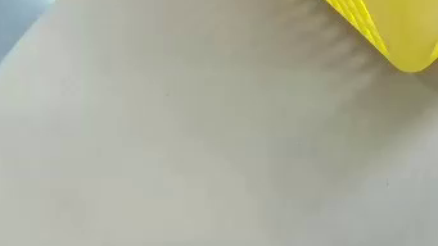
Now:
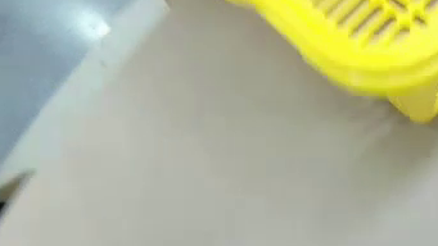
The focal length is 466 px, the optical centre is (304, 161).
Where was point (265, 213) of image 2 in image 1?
[211, 178]
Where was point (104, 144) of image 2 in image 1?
[34, 91]
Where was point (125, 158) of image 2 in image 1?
[54, 107]
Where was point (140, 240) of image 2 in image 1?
[65, 205]
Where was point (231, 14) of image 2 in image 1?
out of view
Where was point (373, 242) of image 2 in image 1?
[344, 221]
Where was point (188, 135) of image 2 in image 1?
[127, 81]
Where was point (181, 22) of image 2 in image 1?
out of view
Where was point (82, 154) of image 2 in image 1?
[10, 103]
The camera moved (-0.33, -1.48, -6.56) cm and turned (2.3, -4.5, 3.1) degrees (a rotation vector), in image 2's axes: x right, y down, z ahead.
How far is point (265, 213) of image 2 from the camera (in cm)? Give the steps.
Match in image 1: (211, 178)
Lens distortion: small
With the camera's turn undone = (211, 178) rotated by (-2.3, 4.5, -3.1) degrees = (250, 200)
Parallax in x = 250 - 265 = -15 px
Pixels from centre = 250 - 304 = -54 px
Depth = (focal length * move right - pixels from centre * move ahead) / parallax = (466 * (-0.33) - (-54) * (-6.56)) / (-15) = (-153.78 - 354.24) / (-15) = -508.02 / (-15) = 33.9 cm
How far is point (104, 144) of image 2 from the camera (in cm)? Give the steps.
Match in image 1: (34, 91)
Lens distortion: too large to triangulate
Depth by eye: about 40.0 cm
